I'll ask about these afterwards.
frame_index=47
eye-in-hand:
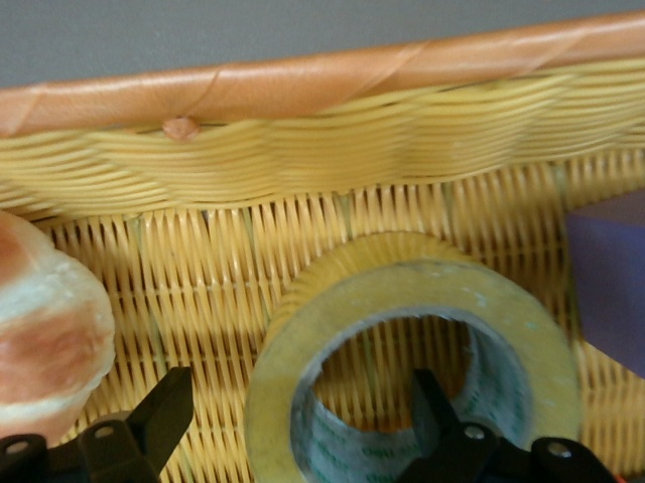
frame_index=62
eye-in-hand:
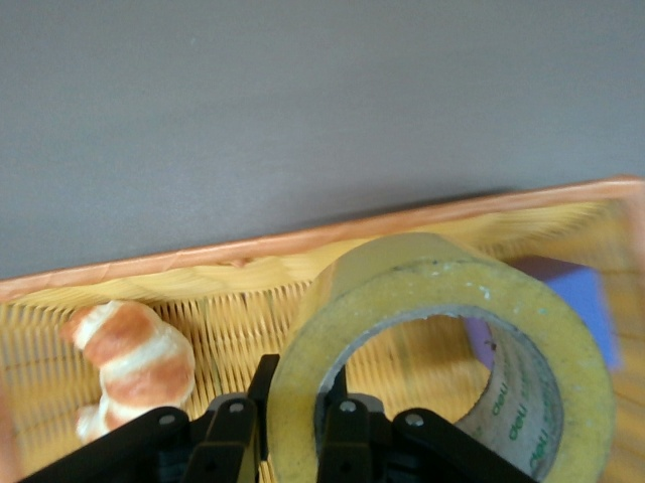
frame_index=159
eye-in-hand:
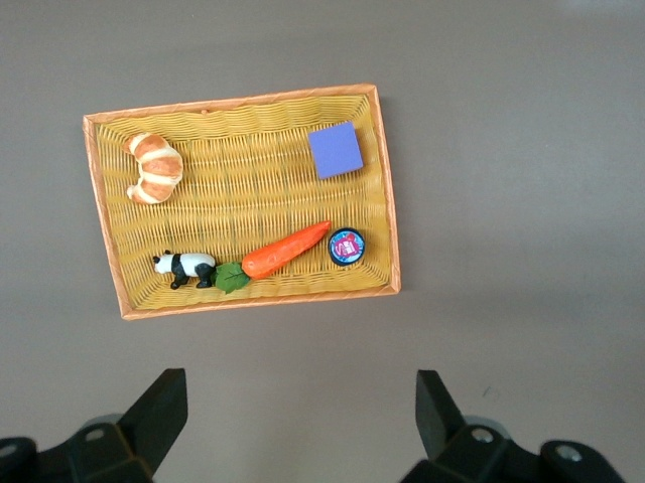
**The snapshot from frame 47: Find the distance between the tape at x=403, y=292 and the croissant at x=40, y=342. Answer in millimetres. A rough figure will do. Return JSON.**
{"estimate_mm": 116}

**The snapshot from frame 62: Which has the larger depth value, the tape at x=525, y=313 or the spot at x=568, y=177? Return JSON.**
{"estimate": "spot at x=568, y=177"}

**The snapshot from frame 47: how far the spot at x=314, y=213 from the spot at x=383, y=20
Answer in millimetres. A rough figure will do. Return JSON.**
{"estimate_mm": 81}

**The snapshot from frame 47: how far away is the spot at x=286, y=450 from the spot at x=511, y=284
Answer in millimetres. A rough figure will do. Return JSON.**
{"estimate_mm": 89}

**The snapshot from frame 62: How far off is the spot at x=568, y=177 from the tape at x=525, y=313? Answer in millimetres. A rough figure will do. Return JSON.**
{"estimate_mm": 211}

